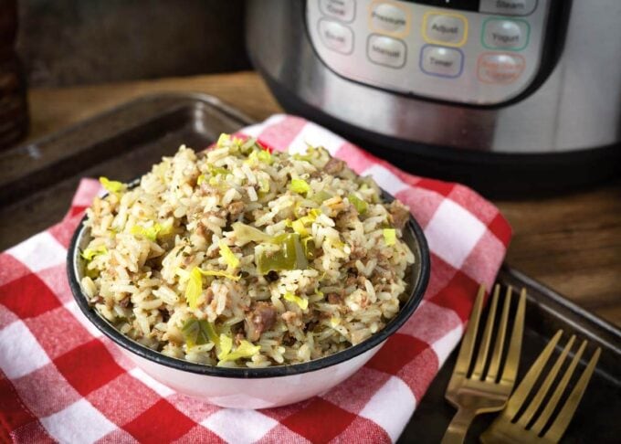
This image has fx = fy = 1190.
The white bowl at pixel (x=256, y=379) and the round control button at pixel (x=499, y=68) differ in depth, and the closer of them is the white bowl.
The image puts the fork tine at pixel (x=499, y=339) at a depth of 47.8 centimetres.
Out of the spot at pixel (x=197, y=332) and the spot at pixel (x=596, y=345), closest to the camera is the spot at pixel (x=197, y=332).
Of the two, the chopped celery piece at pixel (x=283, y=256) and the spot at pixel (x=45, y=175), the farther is the spot at pixel (x=45, y=175).
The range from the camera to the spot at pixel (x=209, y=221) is 42.6 centimetres.
